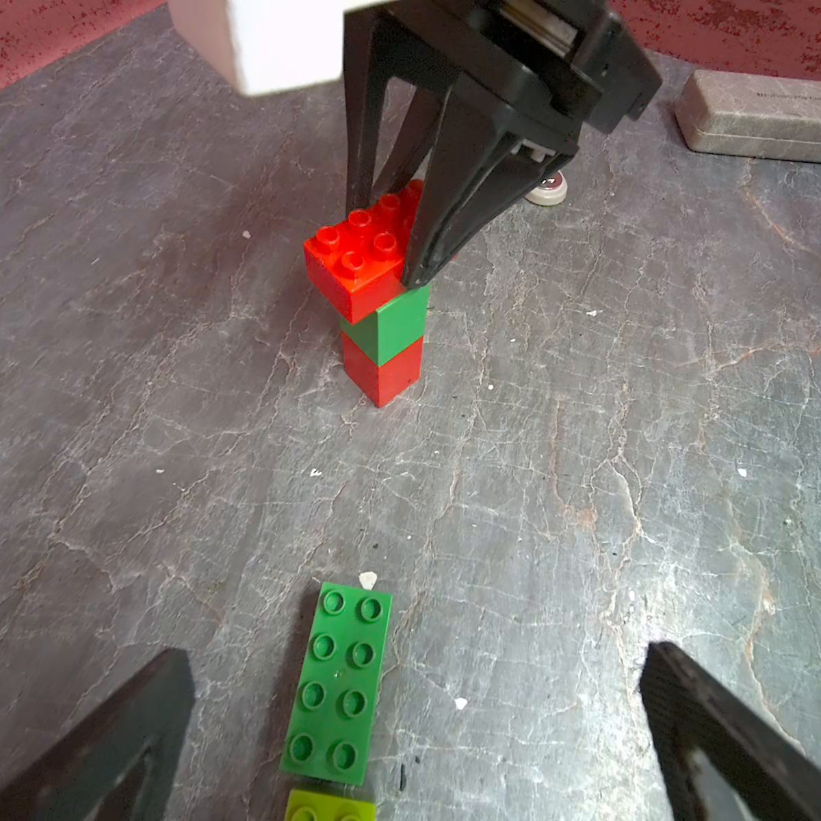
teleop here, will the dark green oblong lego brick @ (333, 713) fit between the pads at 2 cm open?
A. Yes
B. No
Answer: B
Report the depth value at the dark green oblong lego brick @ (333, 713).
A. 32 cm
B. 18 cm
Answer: B
